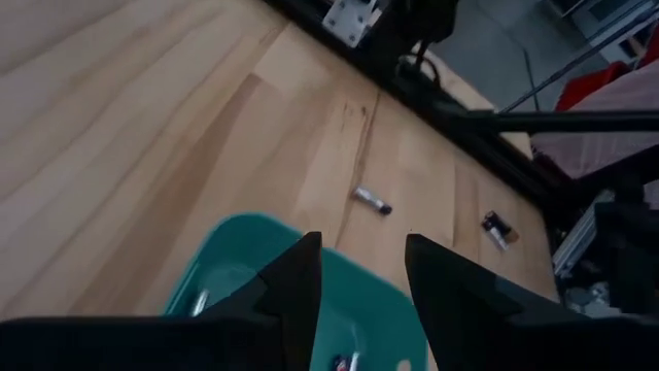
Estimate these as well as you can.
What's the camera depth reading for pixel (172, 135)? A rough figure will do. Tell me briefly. Close to 0.25 m.
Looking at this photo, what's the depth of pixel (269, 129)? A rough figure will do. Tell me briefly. Approximately 0.30 m.
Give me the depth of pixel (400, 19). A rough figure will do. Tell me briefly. Roughly 0.38 m.
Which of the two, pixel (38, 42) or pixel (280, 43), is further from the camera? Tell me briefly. That's pixel (280, 43).
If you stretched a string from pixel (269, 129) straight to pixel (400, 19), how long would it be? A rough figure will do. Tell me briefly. Roughly 0.21 m in a straight line.
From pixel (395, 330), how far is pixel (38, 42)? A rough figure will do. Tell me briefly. Around 0.32 m, point to point.
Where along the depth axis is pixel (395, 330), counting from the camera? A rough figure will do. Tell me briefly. 0.23 m from the camera.
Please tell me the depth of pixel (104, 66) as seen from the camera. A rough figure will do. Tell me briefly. Estimated at 0.25 m.
